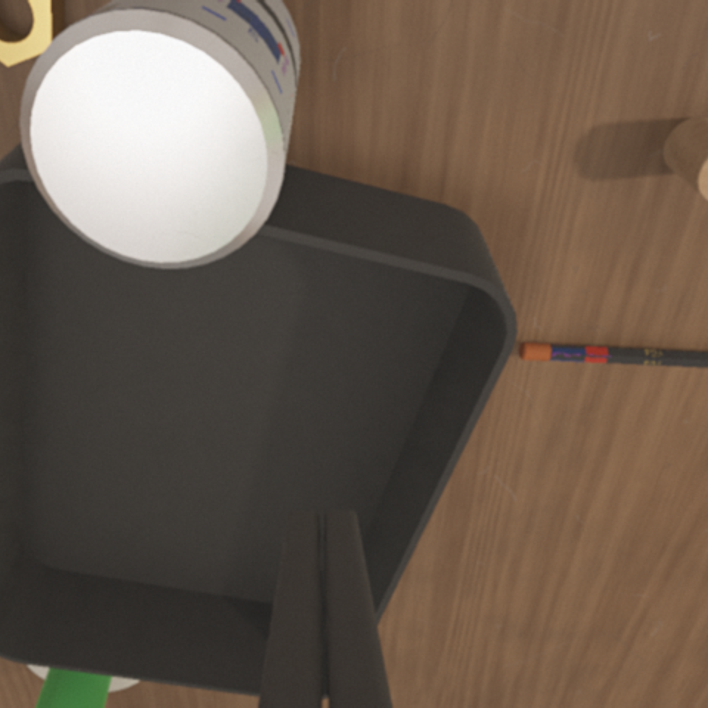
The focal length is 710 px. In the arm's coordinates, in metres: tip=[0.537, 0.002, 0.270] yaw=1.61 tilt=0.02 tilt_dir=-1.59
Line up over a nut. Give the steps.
Nut: at (6, 39)
Where the gripper would land: (326, 161)
Offset right in the picture: about -0.118 m
Offset up in the picture: about 0.052 m
Picture right, in the arm's axes = (cos(yaw), sin(yaw)) = (cos(1.61), sin(1.61)) = (-0.039, 0.999)
Picture up, in the arm's axes = (-sin(yaw), cos(yaw)) = (-0.999, -0.039)
Move = offset right * picture right + offset up * picture up = -0.118 * (-0.039, 0.999) + 0.052 * (-0.999, -0.039) = (-0.047, -0.120) m
New position = tip + move = (0.537, 0.002) + (-0.047, -0.120) = (0.490, -0.118) m
Distance to move = sqrt((-0.047)^2 + (-0.120)^2) = 0.129 m
Lined up before moving (within 0.02 m)? 0.129 >= 0.02, so no
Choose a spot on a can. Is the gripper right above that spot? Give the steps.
Can: at (164, 126)
Where the gripper would land: (326, 161)
Offset right in the picture: about -0.038 m
Offset up in the picture: about 0.052 m
Picture right, in the arm's axes = (cos(yaw), sin(yaw)) = (cos(1.61), sin(1.61)) = (-0.039, 0.999)
Picture up, in the arm's axes = (-sin(yaw), cos(yaw)) = (-0.999, -0.039)
Move = offset right * picture right + offset up * picture up = -0.038 * (-0.039, 0.999) + 0.052 * (-0.999, -0.039) = (-0.050, -0.040) m
New position = tip + move = (0.537, 0.002) + (-0.050, -0.040) = (0.487, -0.038) m
Distance to move = sqrt((-0.050)^2 + (-0.040)^2) = 0.064 m
Lined up (within 0.02 m)? 0.064 >= 0.02, so no
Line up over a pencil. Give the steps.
Pencil: at (654, 357)
Where the gripper would land: (326, 161)
Offset right in the picture: about 0.160 m
Offset up in the picture: about -0.097 m
Picture right, in the arm's axes = (cos(yaw), sin(yaw)) = (cos(1.61), sin(1.61)) = (-0.039, 0.999)
Picture up, in the arm's axes = (-sin(yaw), cos(yaw)) = (-0.999, -0.039)
Move = offset right * picture right + offset up * picture up = 0.160 * (-0.039, 0.999) + (-0.097) * (-0.999, -0.039) = (0.091, 0.164) m
New position = tip + move = (0.537, 0.002) + (0.091, 0.164) = (0.628, 0.166) m
Distance to move = sqrt(0.091^2 + 0.164^2) = 0.188 m
Lined up before moving (within 0.02 m)? 0.188 >= 0.02, so no
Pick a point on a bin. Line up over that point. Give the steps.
Bin: at (207, 418)
Where the gripper would land: (326, 161)
Offset right in the picture: about -0.065 m
Offset up in the picture: about -0.139 m
Picture right, in the arm's axes = (cos(yaw), sin(yaw)) = (cos(1.61), sin(1.61)) = (-0.039, 0.999)
Picture up, in the arm's axes = (-sin(yaw), cos(yaw)) = (-0.999, -0.039)
Move = offset right * picture right + offset up * picture up = -0.065 * (-0.039, 0.999) + (-0.139) * (-0.999, -0.039) = (0.141, -0.060) m
New position = tip + move = (0.537, 0.002) + (0.141, -0.060) = (0.678, -0.058) m
Distance to move = sqrt(0.141^2 + (-0.060)^2) = 0.153 m
Lined up before moving (within 0.02 m)? 0.153 >= 0.02, so no
